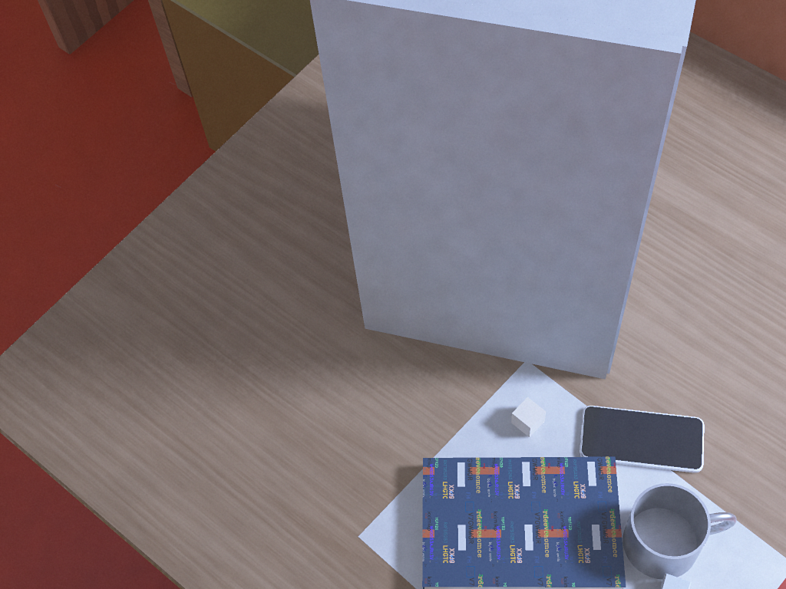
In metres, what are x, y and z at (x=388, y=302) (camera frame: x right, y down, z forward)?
(-0.006, 0.010, 1.438)

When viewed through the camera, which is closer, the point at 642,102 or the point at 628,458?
the point at 642,102

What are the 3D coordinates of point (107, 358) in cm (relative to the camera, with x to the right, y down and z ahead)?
(-37.0, 8.3, 151.7)

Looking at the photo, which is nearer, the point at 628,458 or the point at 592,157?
the point at 592,157

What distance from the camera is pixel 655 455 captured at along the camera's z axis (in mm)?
1399

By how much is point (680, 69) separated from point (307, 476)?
701 mm

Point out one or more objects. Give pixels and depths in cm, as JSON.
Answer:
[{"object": "mug", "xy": [669, 530], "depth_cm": 135.7}, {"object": "cube", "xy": [528, 416], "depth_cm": 141.1}]

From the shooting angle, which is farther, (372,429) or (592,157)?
(372,429)

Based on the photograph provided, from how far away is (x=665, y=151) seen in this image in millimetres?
1628

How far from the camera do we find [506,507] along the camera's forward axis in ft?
4.46

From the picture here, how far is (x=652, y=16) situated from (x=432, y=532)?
0.66 metres

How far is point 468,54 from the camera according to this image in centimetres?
100.5

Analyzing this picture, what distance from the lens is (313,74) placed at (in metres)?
1.74

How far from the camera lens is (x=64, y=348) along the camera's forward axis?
1.53 m

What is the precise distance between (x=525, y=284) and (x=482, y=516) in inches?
10.91

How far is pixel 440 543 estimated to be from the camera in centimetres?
134.4

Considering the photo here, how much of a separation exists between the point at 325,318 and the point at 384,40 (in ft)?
1.89

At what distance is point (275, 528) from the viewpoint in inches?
54.76
